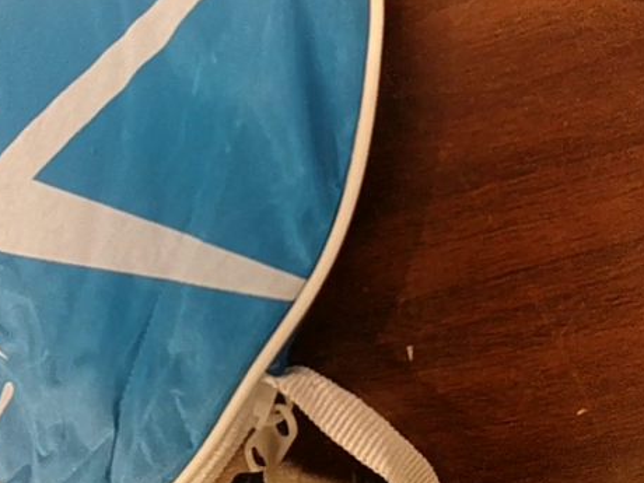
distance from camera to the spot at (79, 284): 5 in
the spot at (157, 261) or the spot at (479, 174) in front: the spot at (479, 174)
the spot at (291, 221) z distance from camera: 4 in
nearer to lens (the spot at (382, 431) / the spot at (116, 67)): the spot at (382, 431)
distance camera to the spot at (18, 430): 5 in
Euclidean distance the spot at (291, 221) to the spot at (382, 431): 2 in
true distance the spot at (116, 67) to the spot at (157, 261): 2 in
